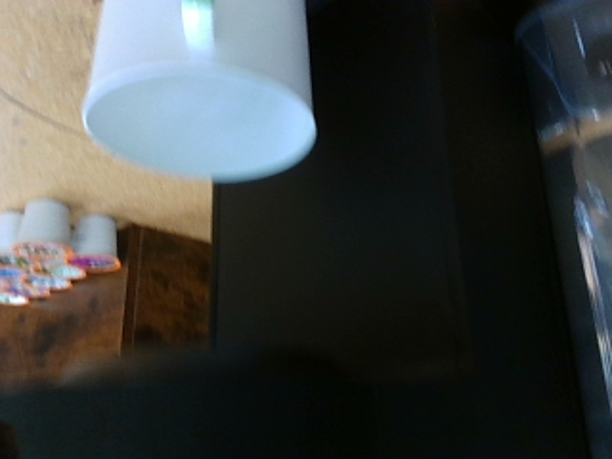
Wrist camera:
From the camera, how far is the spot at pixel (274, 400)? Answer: The camera is 11.6 cm from the spot at pixel (274, 400).
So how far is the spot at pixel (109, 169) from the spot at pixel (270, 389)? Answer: Best guess: 39.3 cm.
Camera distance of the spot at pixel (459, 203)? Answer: 19.0 cm, roughly.
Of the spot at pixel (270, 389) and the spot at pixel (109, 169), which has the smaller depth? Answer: That would be the spot at pixel (270, 389).
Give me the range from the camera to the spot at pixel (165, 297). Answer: About 59.3 cm from the camera.
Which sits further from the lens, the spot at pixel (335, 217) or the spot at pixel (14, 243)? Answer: The spot at pixel (14, 243) is more distant.
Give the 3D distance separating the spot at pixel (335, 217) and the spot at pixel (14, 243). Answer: About 40.2 cm, straight-line.
